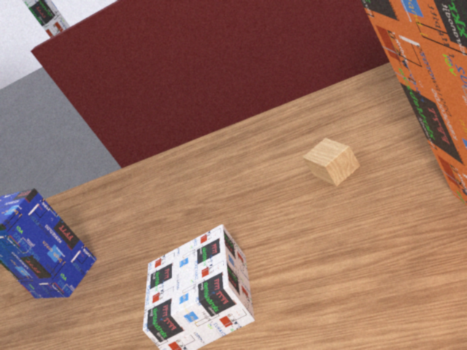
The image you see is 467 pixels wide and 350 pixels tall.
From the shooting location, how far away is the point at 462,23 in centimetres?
32.8

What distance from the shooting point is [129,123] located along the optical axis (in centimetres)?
127.8

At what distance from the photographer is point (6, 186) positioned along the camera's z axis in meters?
3.597

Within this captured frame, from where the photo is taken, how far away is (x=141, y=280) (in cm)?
72.8

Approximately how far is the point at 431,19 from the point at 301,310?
28.2cm

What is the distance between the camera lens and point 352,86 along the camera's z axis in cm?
83.0

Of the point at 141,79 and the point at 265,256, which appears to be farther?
the point at 141,79

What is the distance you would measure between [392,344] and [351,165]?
24.3 centimetres

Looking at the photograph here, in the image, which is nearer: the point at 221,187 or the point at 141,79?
the point at 221,187

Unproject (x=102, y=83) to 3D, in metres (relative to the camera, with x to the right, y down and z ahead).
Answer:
(-0.259, -0.181, 1.232)

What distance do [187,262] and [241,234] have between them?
10.0 centimetres

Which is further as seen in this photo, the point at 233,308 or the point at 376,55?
the point at 376,55

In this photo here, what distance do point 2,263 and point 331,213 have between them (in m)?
0.438

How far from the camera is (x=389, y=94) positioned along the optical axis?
2.494 ft

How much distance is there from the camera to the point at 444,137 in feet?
1.568

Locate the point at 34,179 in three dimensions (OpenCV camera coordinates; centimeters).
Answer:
(-108.7, 2.6, 340.7)

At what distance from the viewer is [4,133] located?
15.418 ft

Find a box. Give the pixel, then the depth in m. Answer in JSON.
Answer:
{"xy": [198, 293], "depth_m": 0.560}
